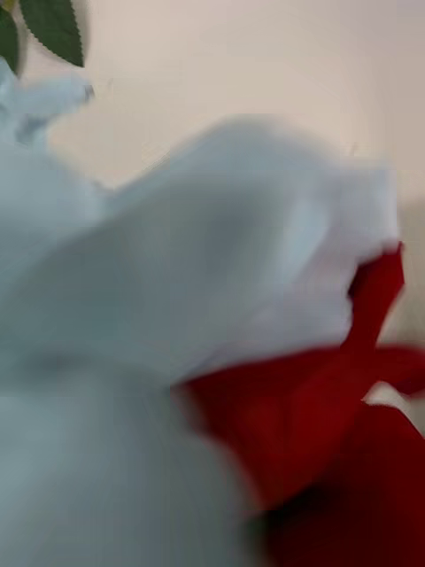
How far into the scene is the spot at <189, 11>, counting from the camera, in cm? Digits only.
18.8
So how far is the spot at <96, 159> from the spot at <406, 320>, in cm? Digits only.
18.8
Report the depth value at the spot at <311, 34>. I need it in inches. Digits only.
7.0
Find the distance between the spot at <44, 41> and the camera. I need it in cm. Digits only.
20.0
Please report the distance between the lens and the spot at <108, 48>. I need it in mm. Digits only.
196
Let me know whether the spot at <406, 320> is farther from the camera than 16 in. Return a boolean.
false
